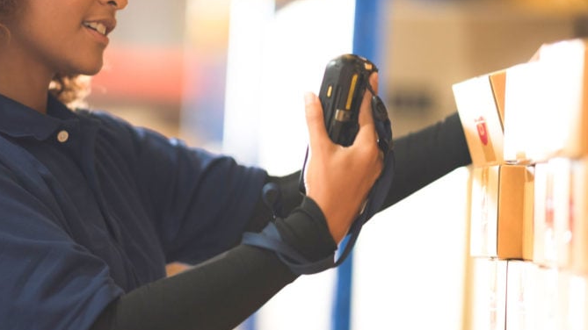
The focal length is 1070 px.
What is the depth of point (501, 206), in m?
1.524
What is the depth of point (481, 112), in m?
1.681
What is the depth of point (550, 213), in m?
1.380
